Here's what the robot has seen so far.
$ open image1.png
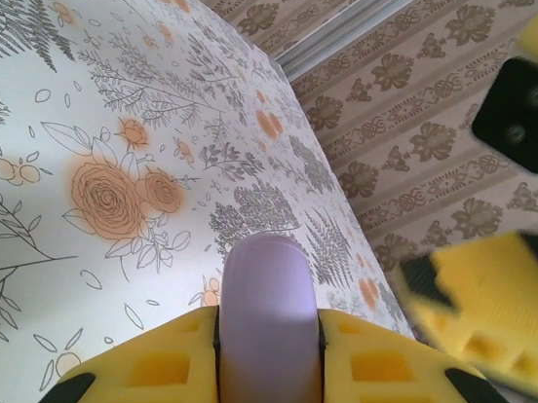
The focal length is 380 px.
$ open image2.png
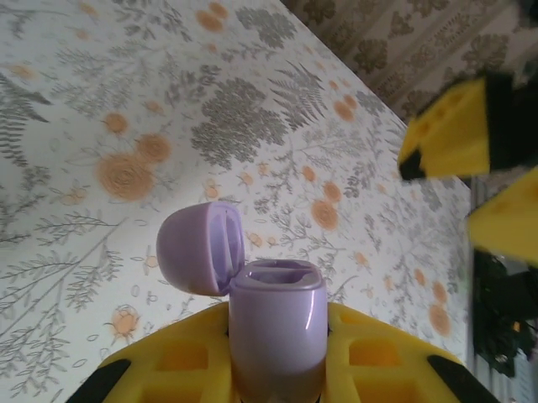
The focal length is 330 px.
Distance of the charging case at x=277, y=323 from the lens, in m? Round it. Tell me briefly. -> 0.06 m, roughly.
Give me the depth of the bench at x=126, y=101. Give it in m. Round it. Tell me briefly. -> 0.31 m, roughly.
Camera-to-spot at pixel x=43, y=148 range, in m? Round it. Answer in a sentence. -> I'd estimate 0.25 m.
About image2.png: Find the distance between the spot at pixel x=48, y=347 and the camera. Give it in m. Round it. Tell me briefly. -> Around 0.20 m.
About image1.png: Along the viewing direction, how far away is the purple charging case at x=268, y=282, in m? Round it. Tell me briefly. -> Roughly 0.07 m.
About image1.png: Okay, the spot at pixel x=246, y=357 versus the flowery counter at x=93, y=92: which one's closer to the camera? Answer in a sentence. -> I'd say the spot at pixel x=246, y=357.
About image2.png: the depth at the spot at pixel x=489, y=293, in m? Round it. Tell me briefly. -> Roughly 0.48 m.
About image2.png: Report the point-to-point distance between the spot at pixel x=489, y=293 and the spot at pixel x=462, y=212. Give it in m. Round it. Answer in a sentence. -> It comes to 0.16 m.
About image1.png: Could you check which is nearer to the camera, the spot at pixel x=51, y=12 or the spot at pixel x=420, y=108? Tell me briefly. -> the spot at pixel x=51, y=12
